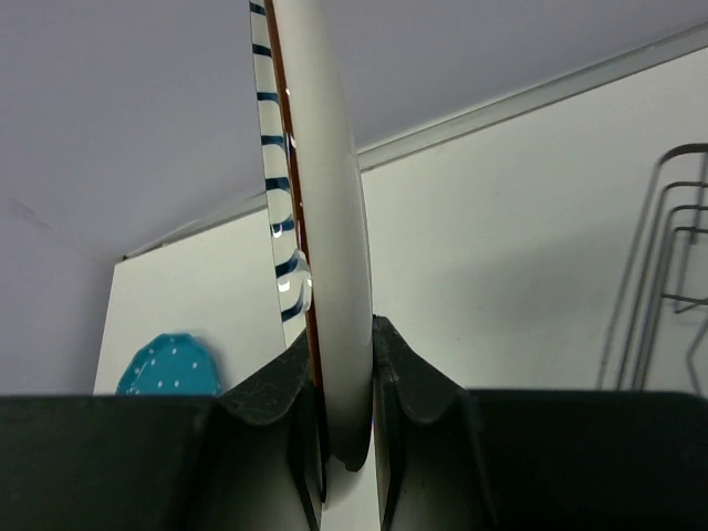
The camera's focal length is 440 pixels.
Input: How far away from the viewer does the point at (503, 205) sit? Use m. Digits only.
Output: 0.469
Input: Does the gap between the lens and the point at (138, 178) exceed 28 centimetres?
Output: Yes
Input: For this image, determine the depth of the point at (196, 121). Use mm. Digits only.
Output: 532
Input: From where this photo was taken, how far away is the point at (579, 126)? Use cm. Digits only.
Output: 46.0
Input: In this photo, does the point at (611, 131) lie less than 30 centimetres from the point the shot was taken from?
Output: No
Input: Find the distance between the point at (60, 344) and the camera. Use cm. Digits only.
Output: 69.5
